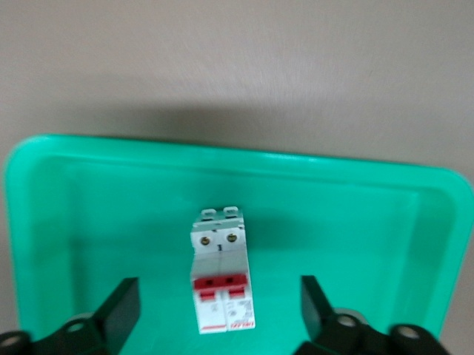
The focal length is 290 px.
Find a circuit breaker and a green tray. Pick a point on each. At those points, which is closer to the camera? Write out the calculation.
Circuit breaker: pixel (219, 276), depth ≈ 17.1 cm
Green tray: pixel (110, 192), depth ≈ 22.5 cm
Compare the depths: 17.1 < 22.5
Closer to the camera: circuit breaker
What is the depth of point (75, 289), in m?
0.246
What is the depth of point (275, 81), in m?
0.208
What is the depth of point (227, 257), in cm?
18.6
